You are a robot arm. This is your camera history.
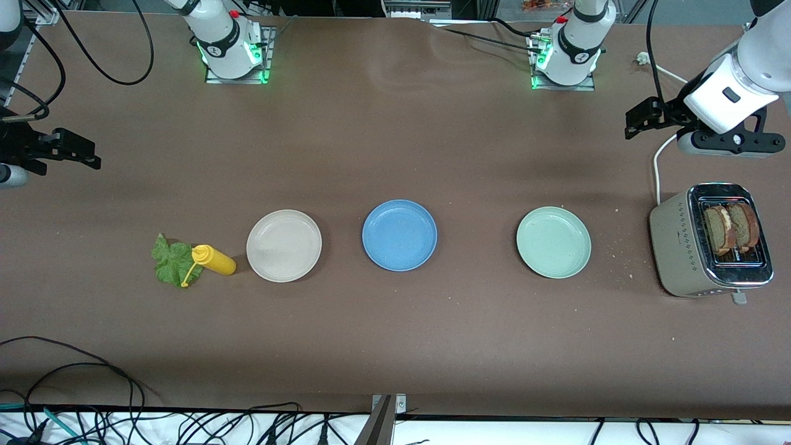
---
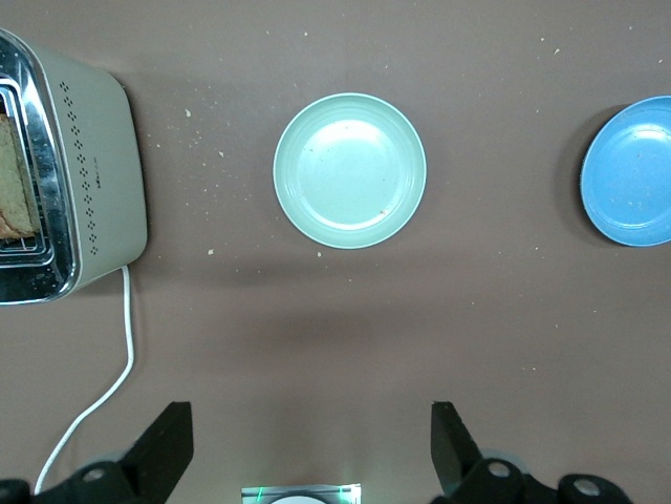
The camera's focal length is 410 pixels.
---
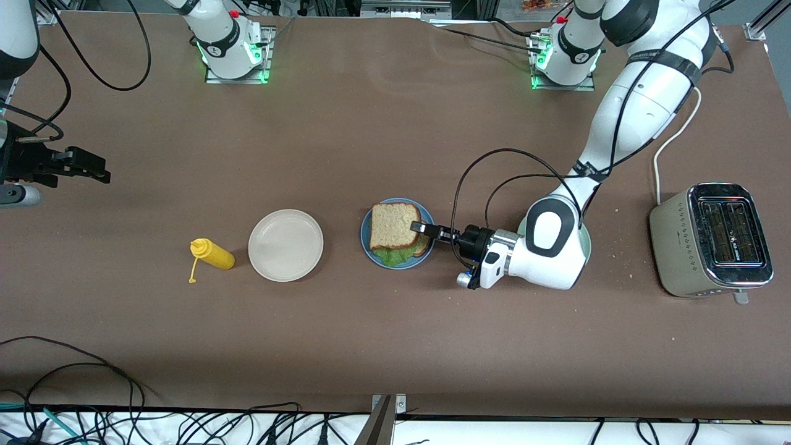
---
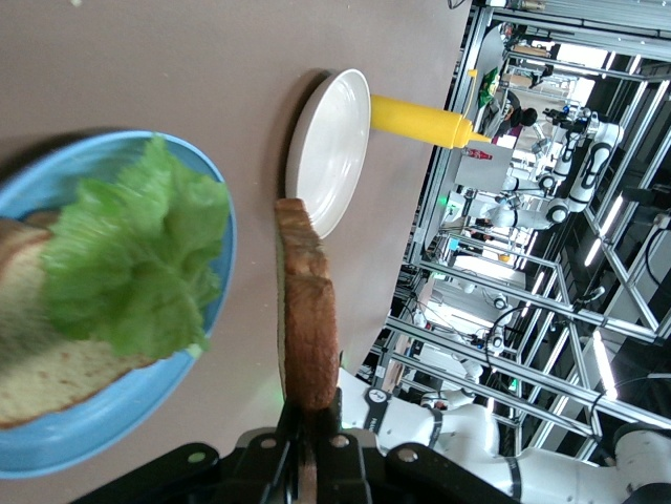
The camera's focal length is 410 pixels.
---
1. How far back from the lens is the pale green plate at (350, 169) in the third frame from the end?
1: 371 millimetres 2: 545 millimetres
2
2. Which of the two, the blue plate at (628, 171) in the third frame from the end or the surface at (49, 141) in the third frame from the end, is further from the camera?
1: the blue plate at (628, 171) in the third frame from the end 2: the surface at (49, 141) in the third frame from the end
1
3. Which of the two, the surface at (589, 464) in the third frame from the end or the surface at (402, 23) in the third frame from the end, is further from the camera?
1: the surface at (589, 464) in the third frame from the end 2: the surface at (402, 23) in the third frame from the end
1
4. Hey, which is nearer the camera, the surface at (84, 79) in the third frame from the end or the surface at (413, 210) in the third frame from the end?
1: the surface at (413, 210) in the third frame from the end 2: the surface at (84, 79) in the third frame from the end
2
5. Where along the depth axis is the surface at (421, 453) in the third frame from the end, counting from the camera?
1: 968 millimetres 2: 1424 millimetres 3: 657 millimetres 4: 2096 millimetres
3
